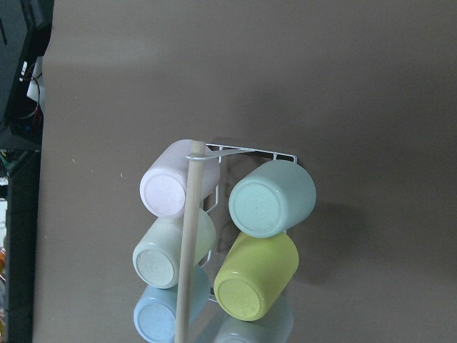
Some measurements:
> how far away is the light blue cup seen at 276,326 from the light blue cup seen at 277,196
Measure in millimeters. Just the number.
150
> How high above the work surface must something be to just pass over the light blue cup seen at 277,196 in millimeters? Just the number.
164
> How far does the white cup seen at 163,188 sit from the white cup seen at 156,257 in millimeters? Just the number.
73
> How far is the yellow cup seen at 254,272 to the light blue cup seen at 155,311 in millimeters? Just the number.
121
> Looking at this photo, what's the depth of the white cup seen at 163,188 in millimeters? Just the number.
328
